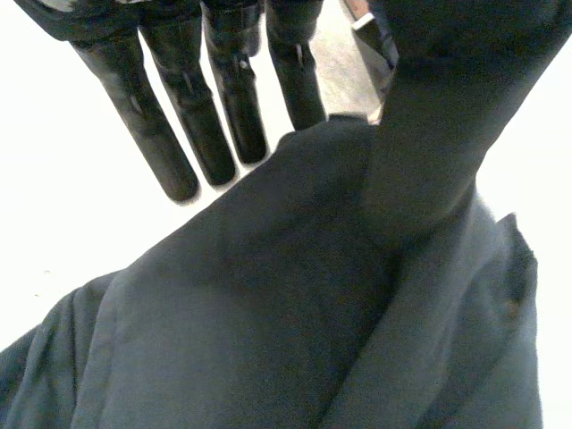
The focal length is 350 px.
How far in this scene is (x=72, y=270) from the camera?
1.935 ft

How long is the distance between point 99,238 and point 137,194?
115 millimetres

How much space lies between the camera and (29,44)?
2.052 feet

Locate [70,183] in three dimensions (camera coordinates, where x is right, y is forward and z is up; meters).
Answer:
(-0.384, 0.617, 0.060)

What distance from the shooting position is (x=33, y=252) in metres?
0.56

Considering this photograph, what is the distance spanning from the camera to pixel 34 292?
0.55m

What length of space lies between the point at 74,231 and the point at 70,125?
0.651ft

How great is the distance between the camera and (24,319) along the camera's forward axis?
0.53 m

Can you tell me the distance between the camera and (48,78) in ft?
2.08

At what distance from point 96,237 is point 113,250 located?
3.9 centimetres

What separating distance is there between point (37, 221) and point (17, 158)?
10.8 cm

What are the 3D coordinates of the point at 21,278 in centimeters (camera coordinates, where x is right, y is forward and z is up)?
(-41.2, 53.9, -9.5)

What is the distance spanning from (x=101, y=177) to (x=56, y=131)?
10.6cm

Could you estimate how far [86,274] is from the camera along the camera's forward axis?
60.2 centimetres

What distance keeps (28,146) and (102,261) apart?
22.9 centimetres

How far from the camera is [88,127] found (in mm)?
661

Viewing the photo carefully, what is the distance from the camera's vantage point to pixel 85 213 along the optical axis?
24.55 inches

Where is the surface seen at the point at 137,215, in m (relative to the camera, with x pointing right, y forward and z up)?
(-0.294, 0.688, 0.003)
